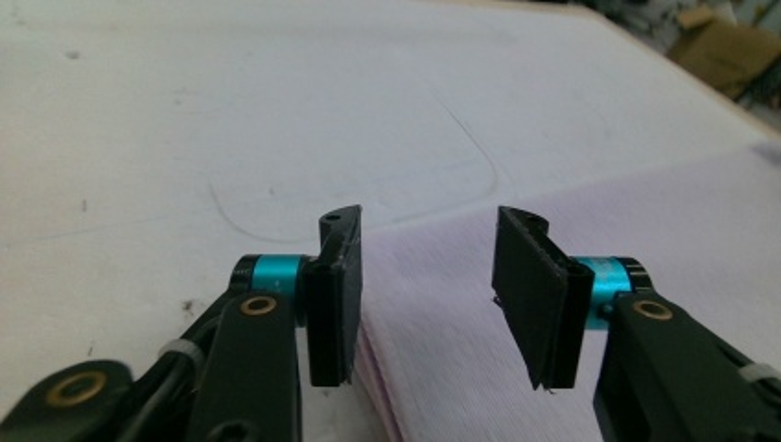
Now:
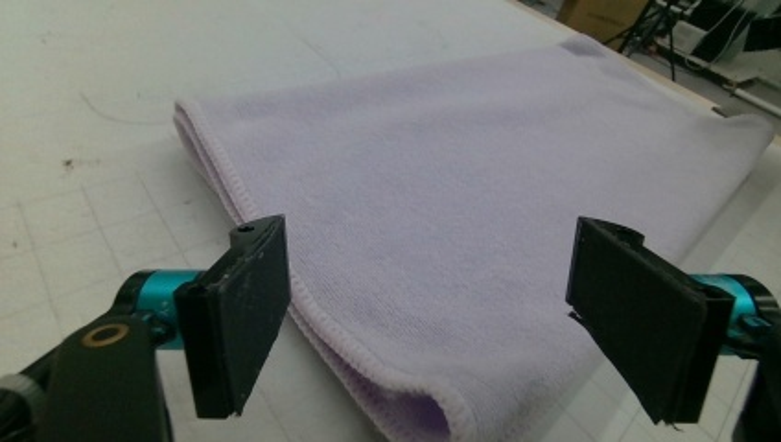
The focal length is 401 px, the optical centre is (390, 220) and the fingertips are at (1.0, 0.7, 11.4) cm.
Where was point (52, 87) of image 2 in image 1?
[180, 174]
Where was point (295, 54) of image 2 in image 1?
[444, 136]
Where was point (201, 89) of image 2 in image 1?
[342, 186]
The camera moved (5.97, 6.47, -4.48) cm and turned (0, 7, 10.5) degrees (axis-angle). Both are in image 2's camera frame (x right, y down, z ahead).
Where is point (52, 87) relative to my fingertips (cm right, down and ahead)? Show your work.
In image 1: (180, 174)
Lens distortion: small
With the camera's turn undone = (180, 174) rotated by (0, -7, -10.5) degrees = (108, 217)
Parallax in y = 217 - 87 = 130 px
Pixels from centre = 217 - 220 = -3 px
Depth = (focal length * move down - pixels from centre * move ahead) / parallax = (401 * 6.47 - (-3) * (-4.48)) / 130 = (2594.47 - 13.44) / 130 = 2581.03 / 130 = 19.9 cm
Right of the camera: about -17.0 cm
Down from the camera: about -6.7 cm
Offset = (right, down, depth) - fingertips = (-17.0, -6.7, 19.9) - (1.0, 0.7, 11.4) = (-18.0, -7.4, 8.5) cm
Would the fingertips close on that exact spot? no
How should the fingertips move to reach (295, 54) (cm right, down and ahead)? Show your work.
In image 1: (444, 136)
Lens distortion: small
With the camera's turn undone = (444, 136) rotated by (0, -7, -10.5) degrees = (379, 133)
Parallax in x = 379 - 295 = 84 px
Pixels from centre = 379 - 390 = -11 px
Depth = (focal length * move right - pixels from centre * move ahead) / parallax = (401 * 5.97 - (-11) * (-4.48)) / 84 = (2393.97 - 49.28) / 84 = 2344.69 / 84 = 27.9 cm
Right of the camera: about -6.7 cm
Down from the camera: about -11.7 cm
Offset = (right, down, depth) - fingertips = (-6.7, -11.7, 27.9) - (1.0, 0.7, 11.4) = (-7.7, -12.4, 16.5) cm
Would the fingertips close on that exact spot? no
